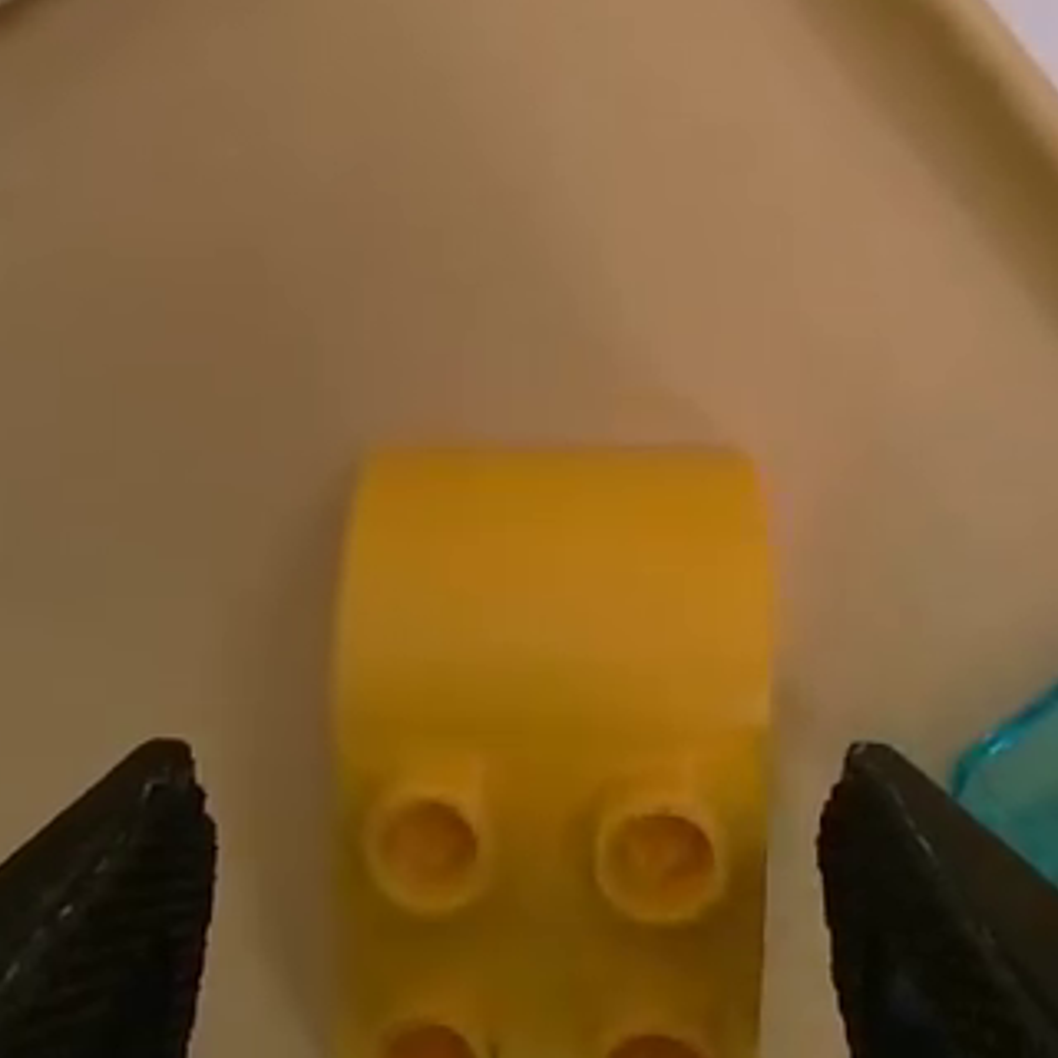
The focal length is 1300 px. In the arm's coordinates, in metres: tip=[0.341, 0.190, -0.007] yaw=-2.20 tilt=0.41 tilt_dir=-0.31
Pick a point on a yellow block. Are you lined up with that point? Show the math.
Yellow block: at (550, 636)
Going straight down, the gripper lands at: (511, 815)
Error right in the image ≈ 0.003 m
Error up in the image ≈ 0.016 m
Image right, in the arm's axes = (cos(yaw), sin(yaw)) = (cos(-2.20), sin(-2.20)) = (-0.589, -0.808)
Image up, in the arm's axes = (-sin(yaw), cos(yaw)) = (0.808, -0.589)
Move = error right × image right + error up × image up = 0.003 × (-0.589, -0.808) + 0.016 × (0.808, -0.589) = (0.011, -0.012) m
Goal = tip + move = (0.341, 0.190) + (0.011, -0.012) = (0.352, 0.178) m
Distance to move = √(0.011² + (-0.012)²) = 0.016 m
Lined up (within 0.02 m)? 0.016 < 0.02, so yes
